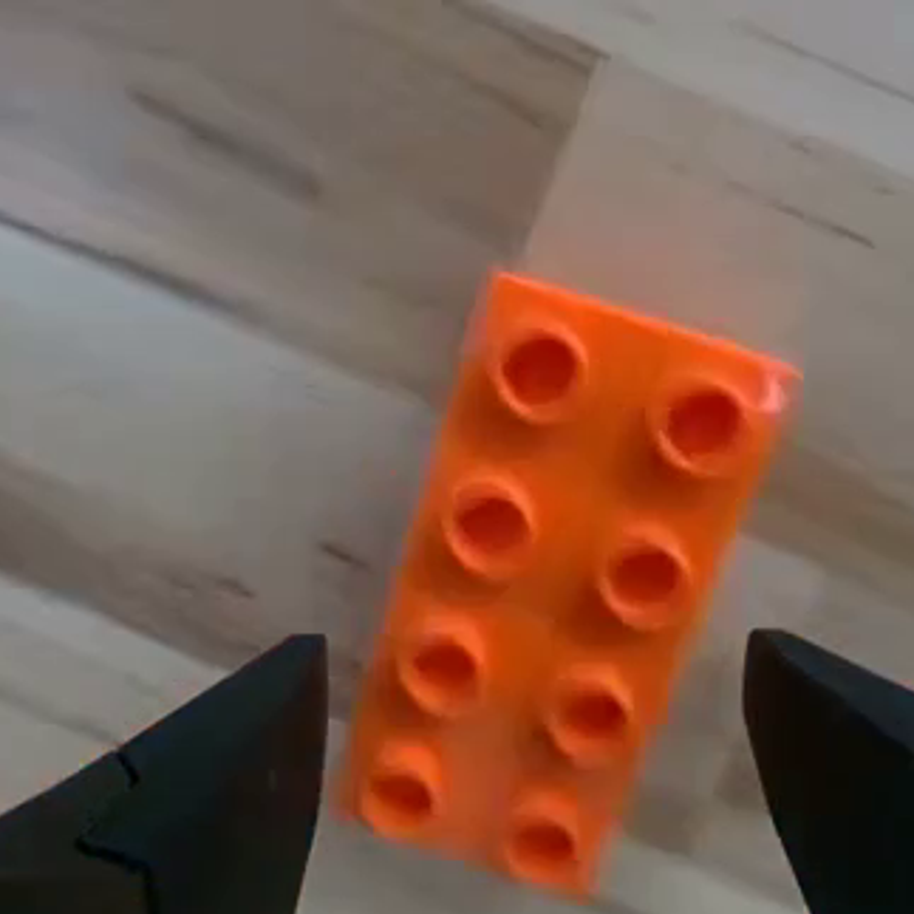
(1) Verify: width of the red block at <570, 578> > 7 cm? Write 1 for yes and 0 for no.
Solution: 0
(2) Length of the red block at <570, 578>?
Solution: 6.3 cm
(3) Can you tell how far the red block at <570, 578> is from the camera?
Solution: 9.8 cm
